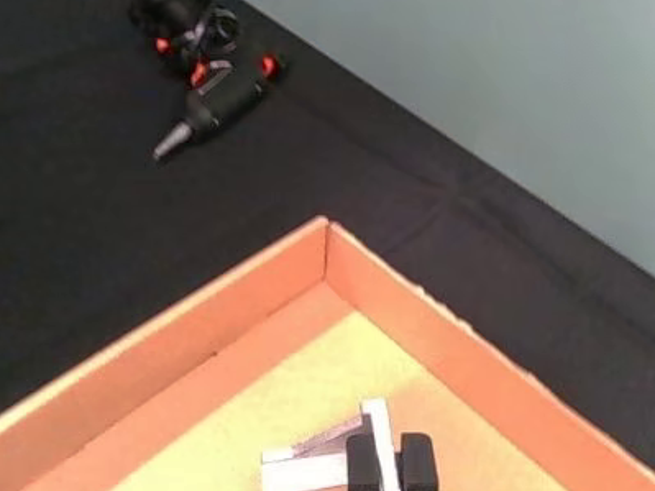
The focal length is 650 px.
Are the camera and the plate at x=388, y=472 separated by more than 280 mm? -> No.
In terms of distance from the camera, by what margin does the point at x=537, y=4 exceed the point at x=567, y=429? -> 373 mm.
What is the distance between the camera and the point at x=521, y=12? -> 635 mm.
distance camera the point at x=225, y=375 -> 281 mm.
Compute the depth of the point at x=468, y=345 in camera coordinates. -> 262 mm.
The point at x=585, y=40 vs the point at x=82, y=381: how much deeper into the scene is the first? -> 360 mm.
If you stretched a string from the point at x=225, y=375 straight to the plate at x=388, y=472, how long would it be? -> 142 mm.
